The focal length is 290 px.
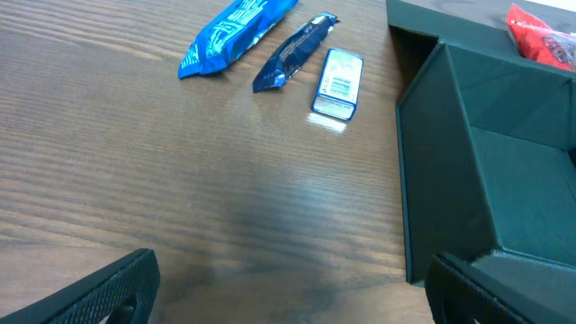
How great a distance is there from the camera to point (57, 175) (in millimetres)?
201

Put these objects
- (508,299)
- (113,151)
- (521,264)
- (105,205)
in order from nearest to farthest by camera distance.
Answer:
(508,299)
(521,264)
(105,205)
(113,151)

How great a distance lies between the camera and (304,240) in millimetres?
208

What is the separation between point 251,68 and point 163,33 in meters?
0.101

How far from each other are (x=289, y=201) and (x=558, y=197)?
256 mm

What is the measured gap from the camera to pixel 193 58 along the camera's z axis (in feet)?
0.851

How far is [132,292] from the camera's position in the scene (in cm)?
8.2

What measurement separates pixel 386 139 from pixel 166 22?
26.3 cm

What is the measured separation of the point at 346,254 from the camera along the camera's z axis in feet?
0.683

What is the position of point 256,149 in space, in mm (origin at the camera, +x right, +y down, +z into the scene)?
(-27, -10, 244)

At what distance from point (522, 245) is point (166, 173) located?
28.8cm

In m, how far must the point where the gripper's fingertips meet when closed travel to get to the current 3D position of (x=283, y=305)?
0.104

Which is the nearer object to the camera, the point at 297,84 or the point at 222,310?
the point at 222,310

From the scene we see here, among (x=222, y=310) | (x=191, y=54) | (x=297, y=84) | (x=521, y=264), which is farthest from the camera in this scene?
(x=297, y=84)

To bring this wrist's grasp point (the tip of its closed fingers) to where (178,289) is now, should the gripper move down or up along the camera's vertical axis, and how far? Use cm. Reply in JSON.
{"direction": "down", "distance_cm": 4.4}

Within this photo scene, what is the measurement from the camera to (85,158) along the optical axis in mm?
212

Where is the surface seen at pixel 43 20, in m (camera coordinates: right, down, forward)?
(-0.239, -0.138, 0.281)

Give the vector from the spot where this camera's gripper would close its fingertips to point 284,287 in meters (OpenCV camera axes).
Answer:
(-0.002, 0.047, 0.093)

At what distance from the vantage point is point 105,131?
0.744 ft

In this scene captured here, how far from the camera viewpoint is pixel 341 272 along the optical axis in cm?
20.1

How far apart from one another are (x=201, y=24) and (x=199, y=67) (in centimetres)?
9.3

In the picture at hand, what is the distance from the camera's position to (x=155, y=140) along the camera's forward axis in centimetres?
23.1

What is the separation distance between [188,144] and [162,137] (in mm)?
22

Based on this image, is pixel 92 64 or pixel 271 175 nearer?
pixel 271 175

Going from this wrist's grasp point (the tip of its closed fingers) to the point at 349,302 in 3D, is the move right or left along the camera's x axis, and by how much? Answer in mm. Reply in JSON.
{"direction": "right", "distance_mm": 40}

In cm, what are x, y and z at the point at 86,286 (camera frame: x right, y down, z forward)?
(-4.7, 2.9, 6.7)

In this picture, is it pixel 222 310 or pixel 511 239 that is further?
pixel 511 239
